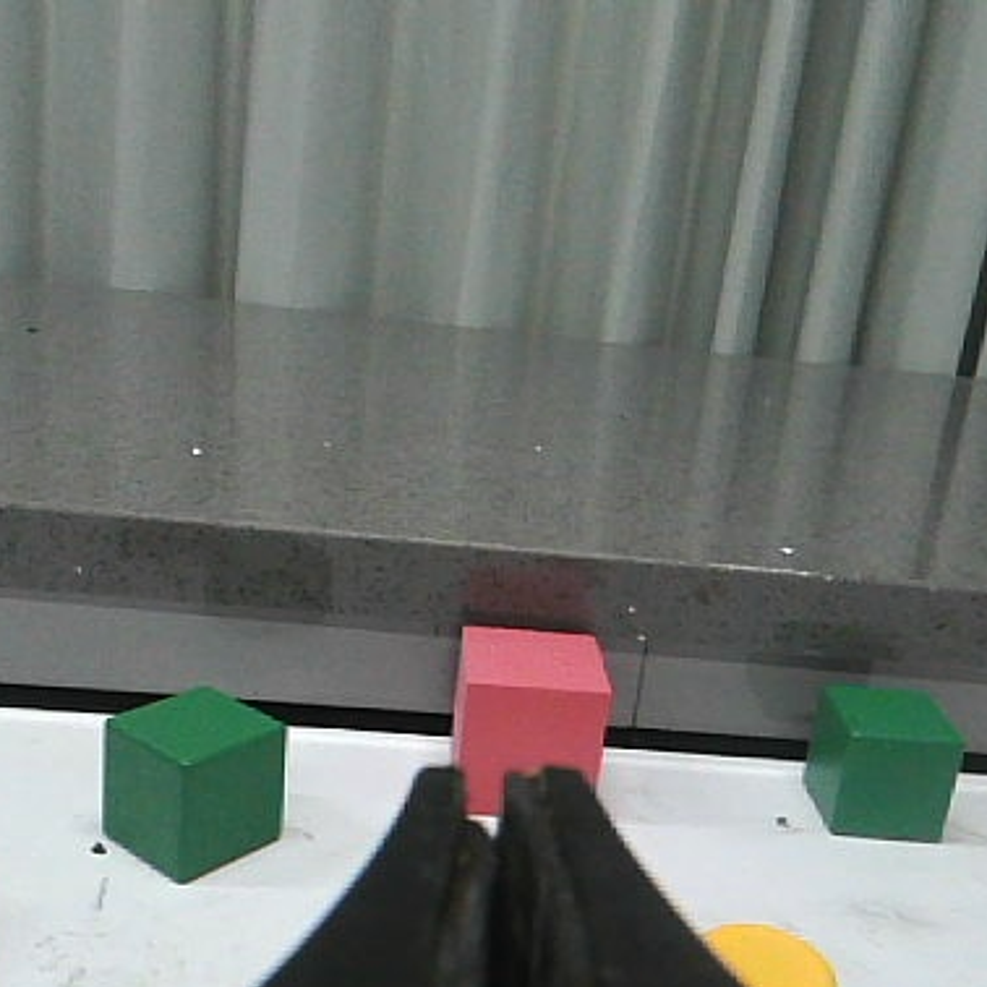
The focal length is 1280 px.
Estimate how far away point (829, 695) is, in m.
0.562
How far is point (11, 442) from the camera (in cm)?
63.1
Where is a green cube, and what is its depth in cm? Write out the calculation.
Position in the image: (194, 758)
Endpoints: (191, 879), (197, 691)
Size in the image = sqrt((197 - 191)^2 + (879 - 691)^2) = 188 px
True size ≈ 7.1 cm
Depth = focal length * true size / size in the image = 1280 * 7.1 / 188 = 48.3 cm
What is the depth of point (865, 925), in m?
0.480
